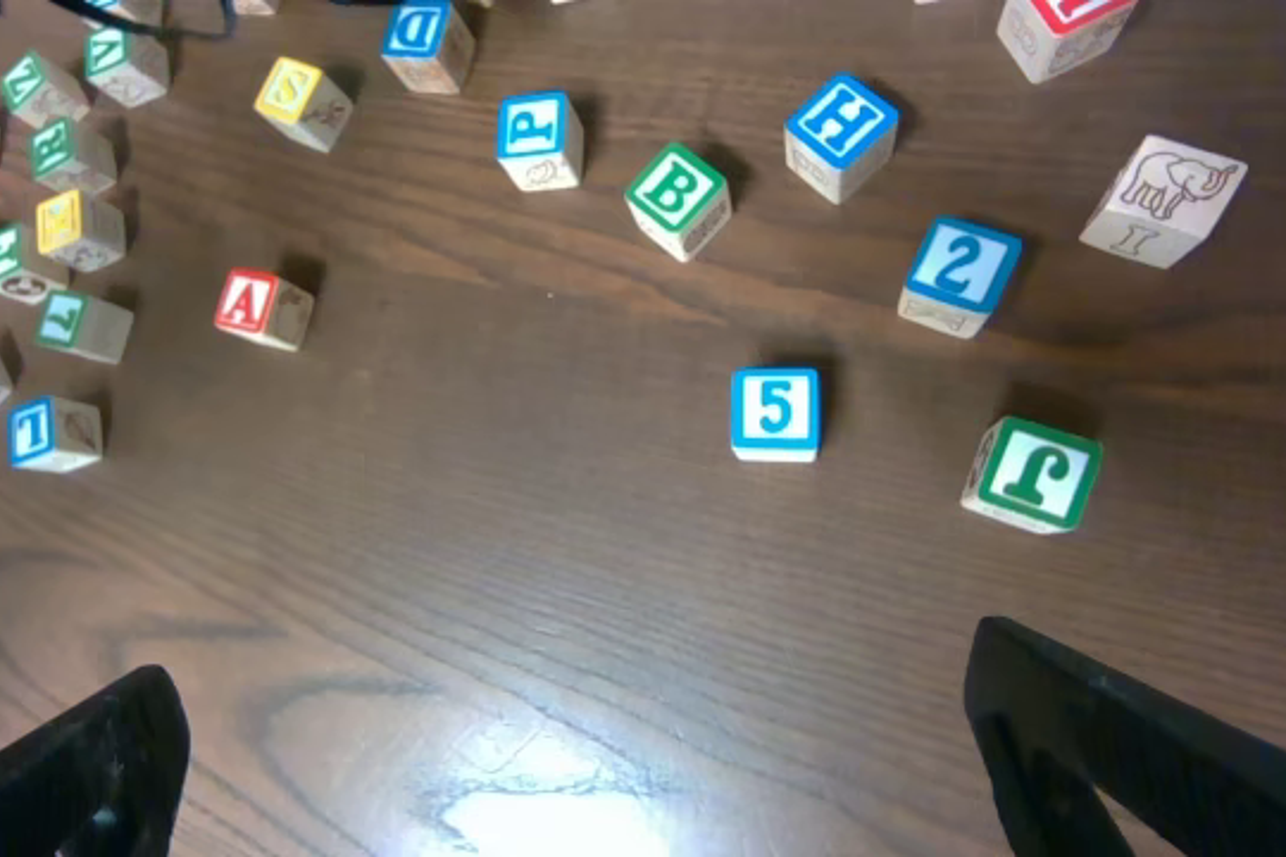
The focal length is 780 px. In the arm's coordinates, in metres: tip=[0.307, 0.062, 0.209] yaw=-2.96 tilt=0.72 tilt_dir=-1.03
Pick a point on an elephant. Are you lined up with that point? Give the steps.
Elephant: pixel (1170, 179)
Spot straight below the gripper: (715, 642)
Offset right in the picture ≈ 0.156 m
Offset up in the picture ≈ 0.148 m
Picture right, in the arm's axes = (cos(yaw), sin(yaw)) = (cos(-2.96), sin(-2.96)) = (-0.984, -0.181)
Picture up, in the arm's axes = (-sin(yaw), cos(yaw)) = (0.181, -0.984)
Move = offset right × picture right + offset up × picture up = 0.156 × (-0.984, -0.181) + 0.148 × (0.181, -0.984) = (-0.127, -0.174) m
New position = tip + move = (0.307, 0.062) + (-0.127, -0.174) = (0.180, -0.112) m
Distance to move = √((-0.127)² + (-0.174)²) = 0.215 m
Lined up (within 0.02 m)? 0.215 ≥ 0.02, so no
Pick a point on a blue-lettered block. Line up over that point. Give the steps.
Blue-lettered block: pixel (775, 401)
Spot straight below the gripper: (715, 642)
Offset right in the picture ≈ 0.028 m
Offset up in the picture ≈ 0.084 m
Picture right, in the arm's axes = (cos(yaw), sin(yaw)) = (cos(-2.96), sin(-2.96)) = (-0.984, -0.181)
Picture up, in the arm's axes = (-sin(yaw), cos(yaw)) = (0.181, -0.984)
Move = offset right × picture right + offset up × picture up = 0.028 × (-0.984, -0.181) + 0.084 × (0.181, -0.984) = (-0.012, -0.088) m
New position = tip + move = (0.307, 0.062) + (-0.012, -0.088) = (0.295, -0.026) m
Distance to move = √((-0.012)² + (-0.088)²) = 0.089 m
Lined up already (within 0.02 m)? 0.089 ≥ 0.02, so no
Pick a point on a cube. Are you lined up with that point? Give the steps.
Cube: pixel (970, 253)
Spot straight below the gripper: (715, 642)
Offset right in the picture ≈ 0.096 m
Offset up in the picture ≈ 0.131 m
Picture right, in the arm's axes = (cos(yaw), sin(yaw)) = (cos(-2.96), sin(-2.96)) = (-0.984, -0.181)
Picture up, in the arm's axes = (-sin(yaw), cos(yaw)) = (0.181, -0.984)
Move = offset right × picture right + offset up × picture up = 0.096 × (-0.984, -0.181) + 0.131 × (0.181, -0.984) = (-0.071, -0.146) m
New position = tip + move = (0.307, 0.062) + (-0.071, -0.146) = (0.236, -0.084) m
Distance to move = √((-0.071)² + (-0.146)²) = 0.162 m
Lined up (within 0.02 m)? 0.162 ≥ 0.02, so no
